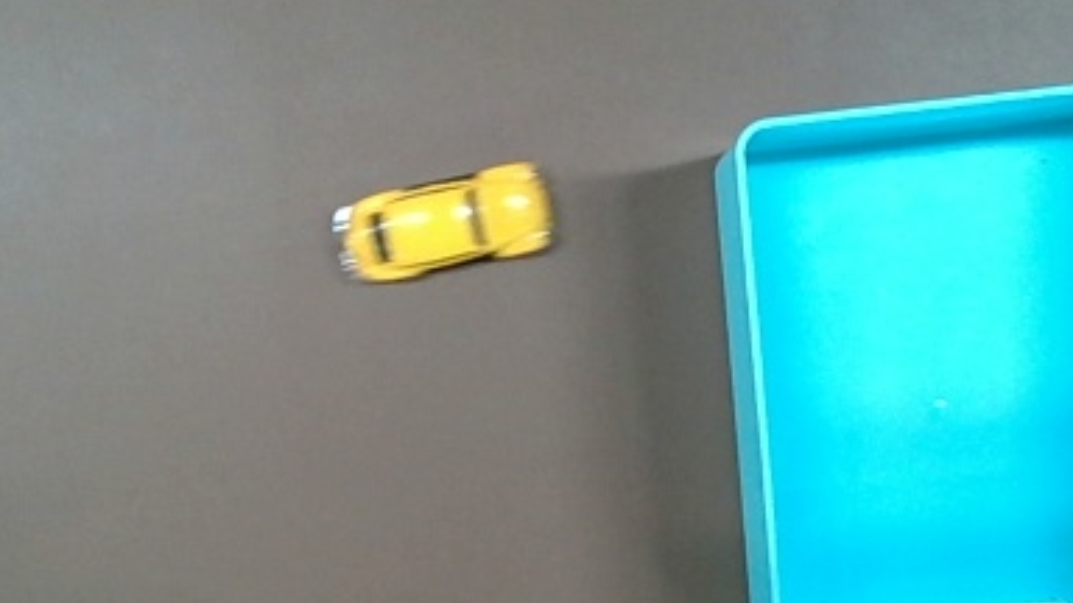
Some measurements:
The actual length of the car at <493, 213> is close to 116mm.
